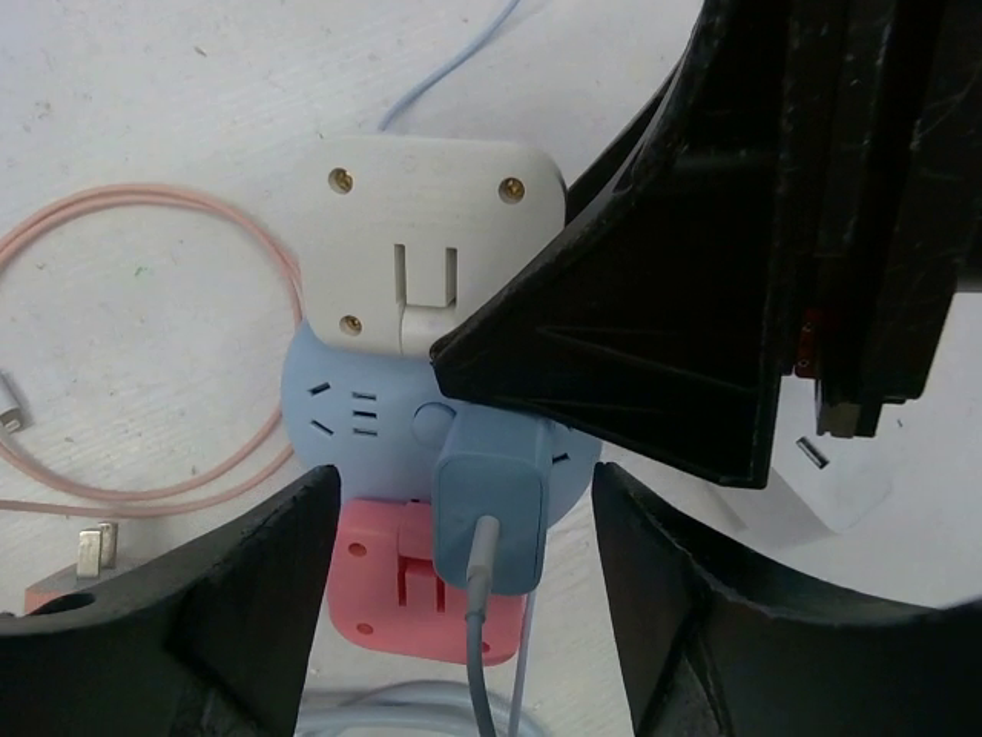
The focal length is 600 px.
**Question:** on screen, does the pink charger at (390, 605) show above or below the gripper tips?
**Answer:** Below

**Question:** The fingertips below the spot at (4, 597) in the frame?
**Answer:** No

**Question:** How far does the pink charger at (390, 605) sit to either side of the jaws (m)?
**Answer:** Left: 0.027 meters

